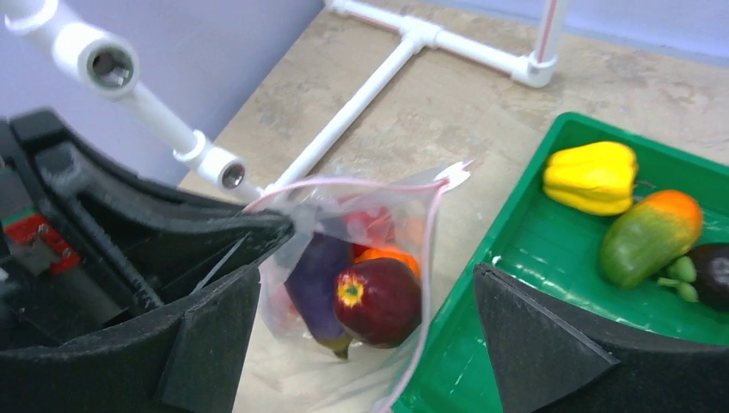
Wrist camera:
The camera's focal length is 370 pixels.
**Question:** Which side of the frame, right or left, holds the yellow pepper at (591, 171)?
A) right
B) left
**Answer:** A)

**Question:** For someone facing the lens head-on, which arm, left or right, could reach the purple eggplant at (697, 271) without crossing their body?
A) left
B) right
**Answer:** A)

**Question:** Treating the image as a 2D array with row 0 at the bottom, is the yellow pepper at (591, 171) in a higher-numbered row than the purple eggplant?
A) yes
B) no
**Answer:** A)

